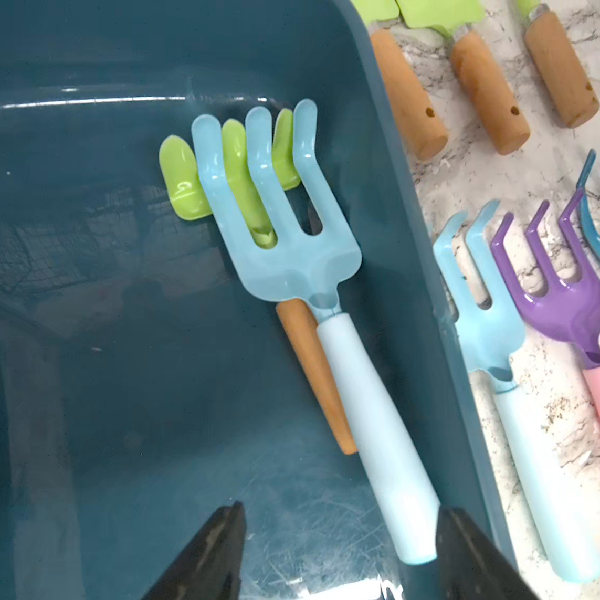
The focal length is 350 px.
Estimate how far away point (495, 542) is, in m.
0.12
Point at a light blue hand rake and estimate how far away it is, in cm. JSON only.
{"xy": [488, 329], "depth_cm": 22.1}
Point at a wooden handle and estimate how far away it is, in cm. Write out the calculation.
Location: (478, 71)
Endpoints: (461, 37), (518, 147)
Apparent size = √((518 − 461)² + (147 − 37)²) = 124 px
Physical size ≈ 8.4 cm
Depth = focal length × physical size / apparent size = 350 × 8.4 / 124 = 23.7 cm
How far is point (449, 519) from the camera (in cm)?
8.3
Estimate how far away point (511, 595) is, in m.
0.06
